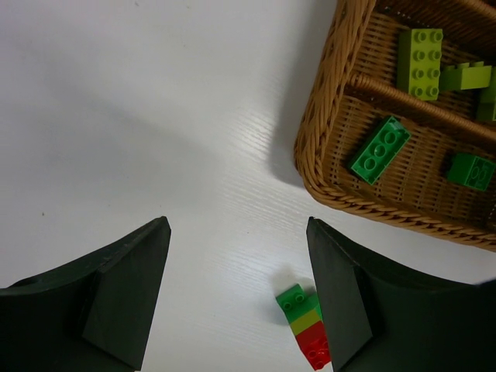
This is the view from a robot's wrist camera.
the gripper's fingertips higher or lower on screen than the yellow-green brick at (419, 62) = Lower
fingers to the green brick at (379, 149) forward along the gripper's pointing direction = 14 centimetres
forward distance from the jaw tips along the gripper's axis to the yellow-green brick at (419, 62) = 18 centimetres
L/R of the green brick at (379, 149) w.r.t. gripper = Right
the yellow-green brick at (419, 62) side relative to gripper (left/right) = Right
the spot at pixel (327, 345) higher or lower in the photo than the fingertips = Lower
